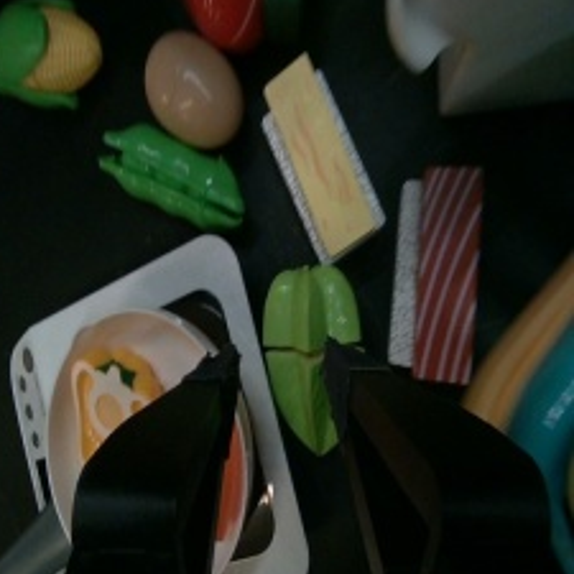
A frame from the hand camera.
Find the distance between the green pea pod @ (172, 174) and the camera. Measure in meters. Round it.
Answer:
0.23 meters.
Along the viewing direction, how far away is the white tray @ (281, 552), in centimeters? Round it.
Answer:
21 centimeters.
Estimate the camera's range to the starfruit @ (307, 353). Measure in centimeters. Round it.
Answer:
20 centimeters.
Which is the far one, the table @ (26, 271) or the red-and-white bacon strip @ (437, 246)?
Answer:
The table.
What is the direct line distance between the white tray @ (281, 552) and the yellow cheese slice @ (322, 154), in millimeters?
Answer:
158 millimeters.
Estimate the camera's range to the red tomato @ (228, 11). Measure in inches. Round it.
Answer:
8 inches.
